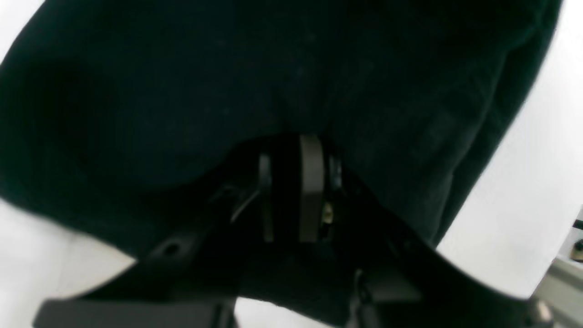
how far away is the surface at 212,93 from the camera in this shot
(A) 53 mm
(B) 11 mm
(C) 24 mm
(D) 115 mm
(D)
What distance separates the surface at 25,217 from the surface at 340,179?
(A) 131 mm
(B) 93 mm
(A)
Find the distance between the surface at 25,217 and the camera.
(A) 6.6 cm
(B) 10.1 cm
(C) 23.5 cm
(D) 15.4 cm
(B)
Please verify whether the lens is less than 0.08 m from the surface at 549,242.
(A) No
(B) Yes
(A)
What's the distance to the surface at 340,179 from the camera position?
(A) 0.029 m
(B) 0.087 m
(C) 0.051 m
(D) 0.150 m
(B)
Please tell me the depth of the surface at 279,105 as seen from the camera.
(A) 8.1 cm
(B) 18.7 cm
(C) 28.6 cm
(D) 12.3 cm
(D)
